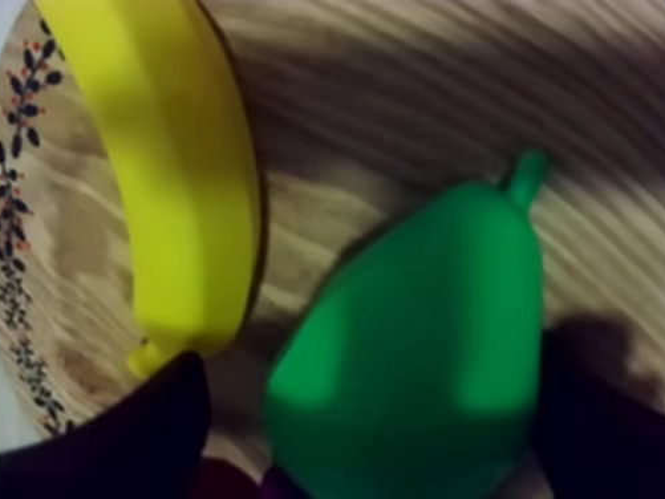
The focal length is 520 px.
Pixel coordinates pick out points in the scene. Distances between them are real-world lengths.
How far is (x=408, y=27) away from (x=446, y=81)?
0.058ft

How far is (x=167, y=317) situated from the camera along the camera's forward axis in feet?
0.476

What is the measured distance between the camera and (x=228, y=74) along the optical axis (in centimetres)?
13.1

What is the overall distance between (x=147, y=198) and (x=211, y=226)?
0.060 feet

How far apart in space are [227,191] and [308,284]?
0.041 meters

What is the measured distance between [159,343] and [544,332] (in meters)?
0.116

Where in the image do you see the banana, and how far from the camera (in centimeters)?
[169, 174], 12.2 centimeters

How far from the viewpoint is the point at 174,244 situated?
130 millimetres

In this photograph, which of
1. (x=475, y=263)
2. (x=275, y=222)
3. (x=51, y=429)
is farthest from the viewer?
(x=51, y=429)

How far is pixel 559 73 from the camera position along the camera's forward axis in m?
0.116

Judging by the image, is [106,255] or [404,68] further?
[106,255]

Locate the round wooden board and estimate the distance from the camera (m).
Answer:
[447, 121], 0.129 m

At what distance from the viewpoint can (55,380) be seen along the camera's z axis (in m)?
0.206

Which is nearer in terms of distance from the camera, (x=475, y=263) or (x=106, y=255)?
(x=475, y=263)

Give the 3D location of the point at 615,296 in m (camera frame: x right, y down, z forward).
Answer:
(0.078, 0.013, 0.127)

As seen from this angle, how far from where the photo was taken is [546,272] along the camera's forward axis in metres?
0.131

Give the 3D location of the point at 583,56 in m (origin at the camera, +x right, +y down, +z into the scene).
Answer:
(0.063, -0.050, 0.113)

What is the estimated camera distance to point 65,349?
0.660 feet

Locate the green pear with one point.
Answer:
(421, 358)

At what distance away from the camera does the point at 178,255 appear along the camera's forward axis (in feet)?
0.430
